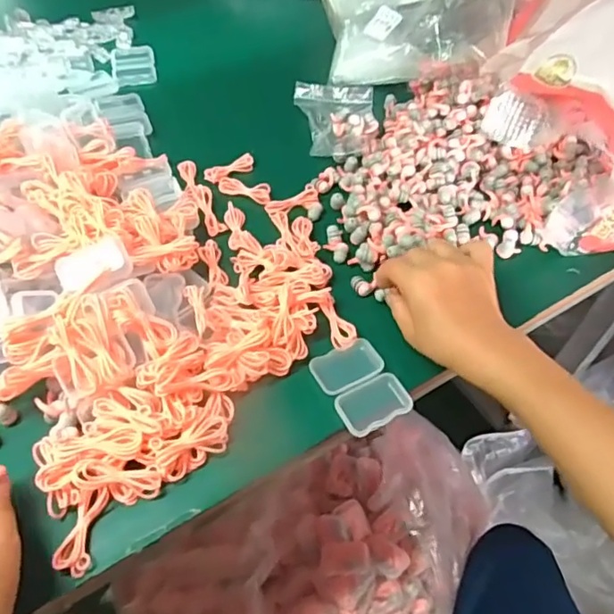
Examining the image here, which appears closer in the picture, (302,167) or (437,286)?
(437,286)

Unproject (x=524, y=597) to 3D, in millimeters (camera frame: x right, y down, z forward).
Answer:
(233, 311, 587)

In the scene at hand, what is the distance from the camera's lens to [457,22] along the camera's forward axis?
2.286 ft

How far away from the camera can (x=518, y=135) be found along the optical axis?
59.3 cm

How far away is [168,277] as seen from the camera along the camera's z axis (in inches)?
18.89

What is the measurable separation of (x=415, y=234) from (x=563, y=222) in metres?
0.151

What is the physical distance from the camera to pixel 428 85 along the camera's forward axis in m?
0.661

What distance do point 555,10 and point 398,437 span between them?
524 millimetres

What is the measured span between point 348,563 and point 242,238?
392 millimetres

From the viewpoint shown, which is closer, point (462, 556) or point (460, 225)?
point (460, 225)

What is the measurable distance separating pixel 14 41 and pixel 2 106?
148mm

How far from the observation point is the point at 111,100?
0.660 m

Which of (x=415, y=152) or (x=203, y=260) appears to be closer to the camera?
(x=203, y=260)

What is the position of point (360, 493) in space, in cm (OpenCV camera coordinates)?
(7.0, 24.0, 70.7)

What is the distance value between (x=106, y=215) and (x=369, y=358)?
0.255 m

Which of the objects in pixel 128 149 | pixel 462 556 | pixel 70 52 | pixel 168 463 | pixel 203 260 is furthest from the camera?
pixel 70 52

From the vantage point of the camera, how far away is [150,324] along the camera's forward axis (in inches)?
16.51

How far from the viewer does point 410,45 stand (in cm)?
66.4

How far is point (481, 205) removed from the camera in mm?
567

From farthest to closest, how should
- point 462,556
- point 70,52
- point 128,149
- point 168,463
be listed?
point 70,52 > point 462,556 > point 128,149 > point 168,463

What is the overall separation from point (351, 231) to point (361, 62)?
0.931ft

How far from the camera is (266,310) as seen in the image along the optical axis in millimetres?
469

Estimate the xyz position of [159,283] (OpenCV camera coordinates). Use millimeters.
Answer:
(-129, -21, 479)
